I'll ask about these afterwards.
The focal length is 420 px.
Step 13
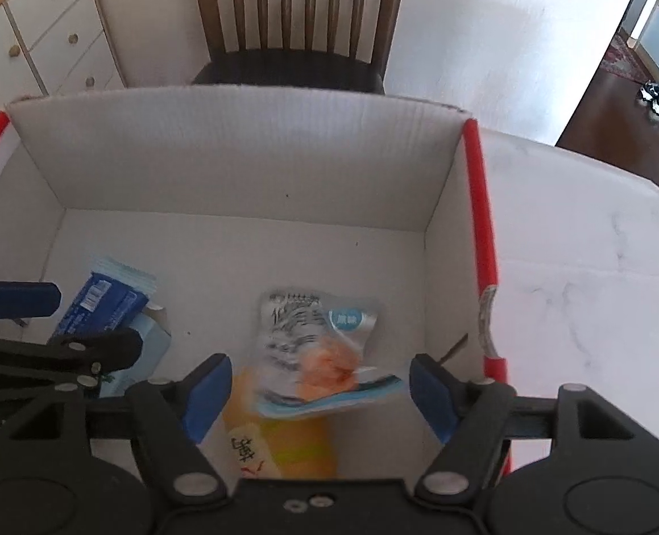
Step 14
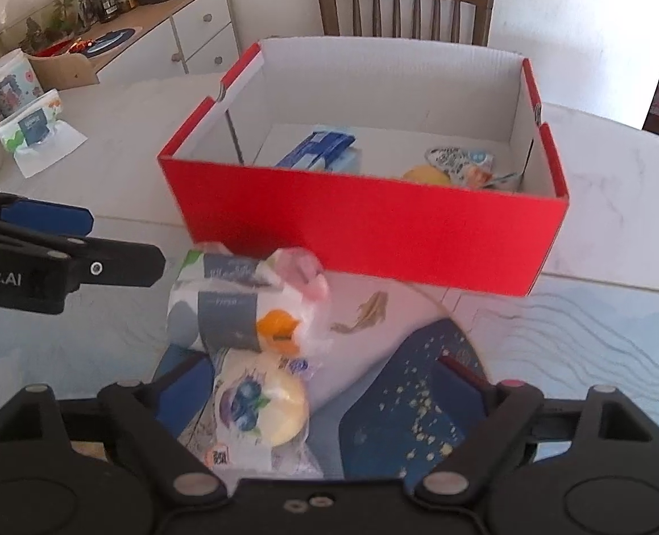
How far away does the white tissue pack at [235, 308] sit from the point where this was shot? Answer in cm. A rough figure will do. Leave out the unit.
28
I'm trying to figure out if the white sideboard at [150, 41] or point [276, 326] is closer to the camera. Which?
point [276, 326]
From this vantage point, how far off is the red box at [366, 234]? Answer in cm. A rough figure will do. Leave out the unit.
29
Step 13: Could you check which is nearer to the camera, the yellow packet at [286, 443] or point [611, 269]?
yellow packet at [286, 443]
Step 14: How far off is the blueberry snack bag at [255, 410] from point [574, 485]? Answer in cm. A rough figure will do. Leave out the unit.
21
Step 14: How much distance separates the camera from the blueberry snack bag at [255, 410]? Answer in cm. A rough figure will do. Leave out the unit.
23
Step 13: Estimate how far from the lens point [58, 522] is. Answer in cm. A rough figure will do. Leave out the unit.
4
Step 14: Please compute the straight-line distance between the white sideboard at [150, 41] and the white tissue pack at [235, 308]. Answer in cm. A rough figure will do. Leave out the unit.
80
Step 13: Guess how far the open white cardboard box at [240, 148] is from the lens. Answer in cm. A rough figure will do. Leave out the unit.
23
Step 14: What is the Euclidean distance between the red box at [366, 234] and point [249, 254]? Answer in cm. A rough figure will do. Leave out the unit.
11
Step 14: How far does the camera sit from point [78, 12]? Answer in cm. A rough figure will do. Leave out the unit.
79
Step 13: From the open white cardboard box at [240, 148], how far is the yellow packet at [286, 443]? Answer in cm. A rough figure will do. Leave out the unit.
16
